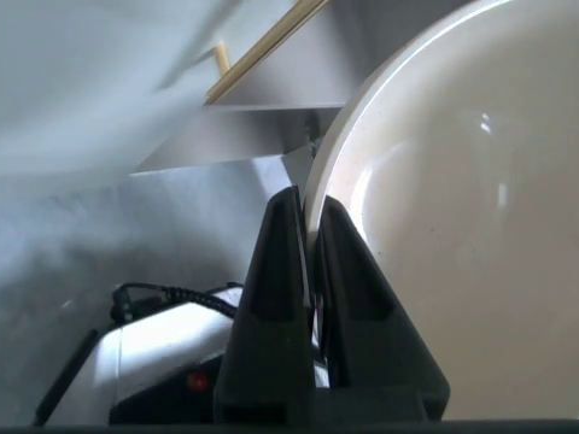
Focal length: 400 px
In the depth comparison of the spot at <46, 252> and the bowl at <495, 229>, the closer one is the bowl at <495, 229>.
